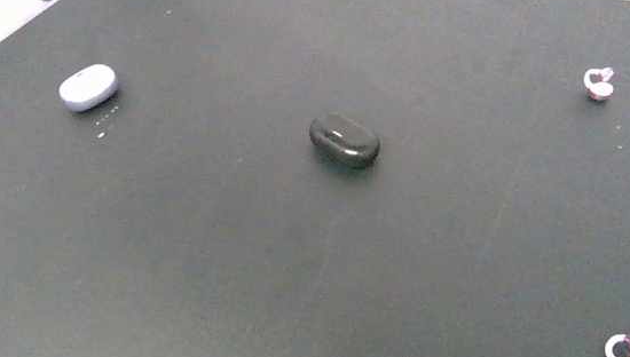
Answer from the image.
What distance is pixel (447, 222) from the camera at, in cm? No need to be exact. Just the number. 39
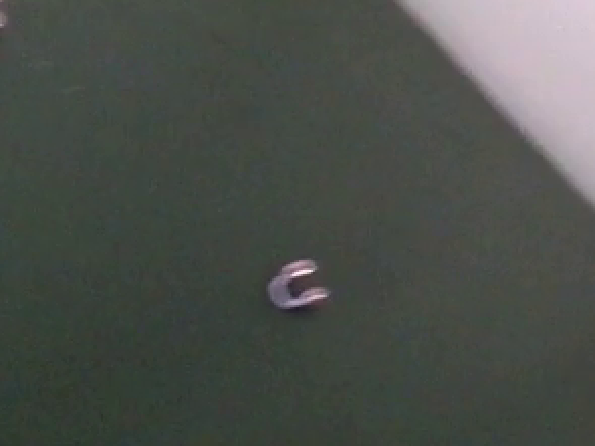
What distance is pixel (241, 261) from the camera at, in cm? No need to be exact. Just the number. 53
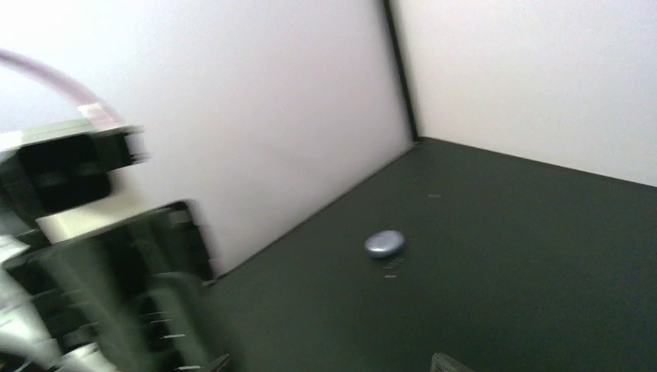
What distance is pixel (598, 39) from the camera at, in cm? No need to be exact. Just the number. 51
